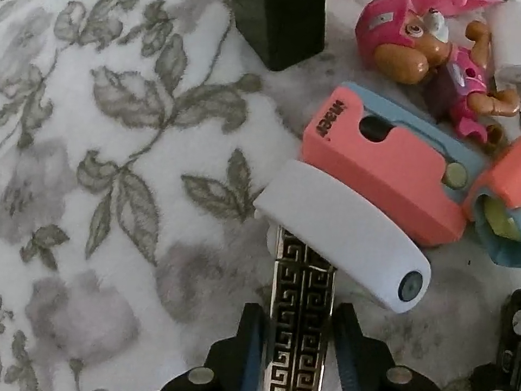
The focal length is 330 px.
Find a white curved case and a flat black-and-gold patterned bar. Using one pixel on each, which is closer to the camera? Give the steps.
White curved case: at (345, 235), depth: about 8.7 cm
Flat black-and-gold patterned bar: at (299, 339), depth: about 11.2 cm
Comparison: 8.7 < 11.2
Closer to the camera: white curved case
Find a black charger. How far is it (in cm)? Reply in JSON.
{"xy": [277, 7], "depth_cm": 10.5}
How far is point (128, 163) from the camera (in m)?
0.138
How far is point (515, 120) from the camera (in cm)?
14.2
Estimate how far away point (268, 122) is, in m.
0.140
